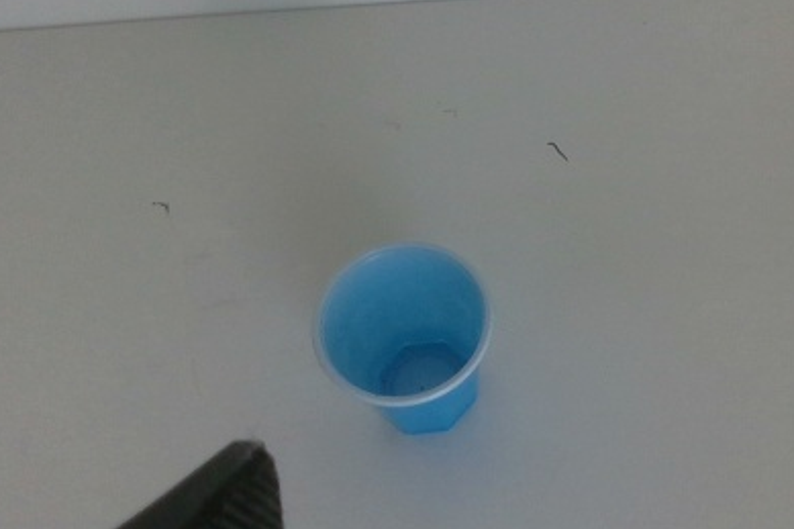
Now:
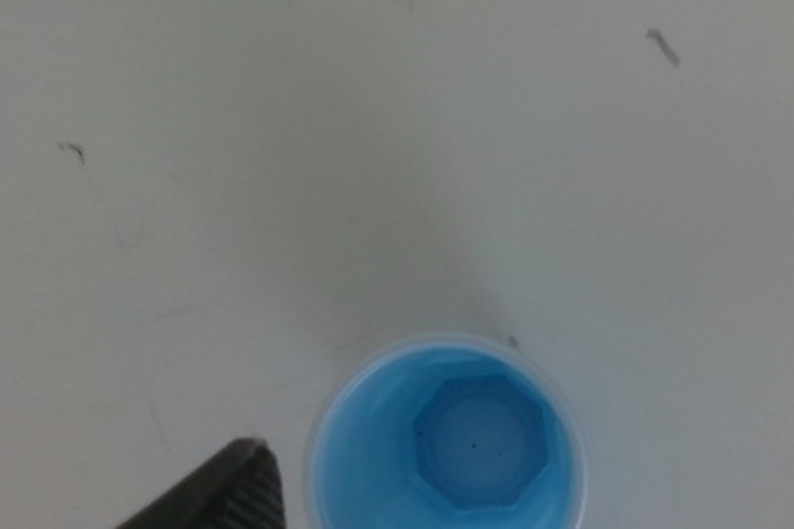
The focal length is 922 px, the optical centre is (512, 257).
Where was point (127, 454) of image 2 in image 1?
[168, 399]
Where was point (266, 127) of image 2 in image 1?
[296, 193]
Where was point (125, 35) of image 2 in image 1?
[209, 140]
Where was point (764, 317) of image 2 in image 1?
[624, 307]
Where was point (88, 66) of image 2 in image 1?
[181, 157]
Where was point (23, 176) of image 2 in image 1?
[123, 221]
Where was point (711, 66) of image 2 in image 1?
[589, 162]
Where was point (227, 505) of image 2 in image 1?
on the gripper
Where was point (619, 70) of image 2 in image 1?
[531, 164]
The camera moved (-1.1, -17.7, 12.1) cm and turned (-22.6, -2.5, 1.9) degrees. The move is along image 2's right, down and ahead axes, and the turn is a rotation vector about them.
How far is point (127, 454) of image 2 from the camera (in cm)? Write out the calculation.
Same point in image 1: (168, 399)
Lens distortion: small
With the camera's turn undone = (168, 399) rotated by (22.6, 2.5, -1.9) degrees = (207, 41)
Shift in y = 41 - 454 = -413 px
Pixels from centre = 41 - 257 = -216 px
Depth = (focal length * move down - pixels from centre * move ahead) / shift = (922 * (-17.7) - (-216) * 12.1) / (-413) = (-16319.4 - (-2613.6)) / (-413) = -13705.8 / (-413) = 33.2 cm
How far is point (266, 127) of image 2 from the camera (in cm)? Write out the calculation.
Same point in image 1: (296, 193)
Lens distortion: small
With the camera's turn undone = (296, 193) rotated by (22.6, 2.5, -1.9) degrees = (308, -194)
Shift in y = -194 - 127 = -321 px
Pixels from centre = -194 - 257 = -451 px
Depth = (focal length * move down - pixels from centre * move ahead) / shift = (922 * (-17.7) - (-451) * 12.1) / (-321) = (-16319.4 - (-5457.1)) / (-321) = -10862.3 / (-321) = 33.8 cm
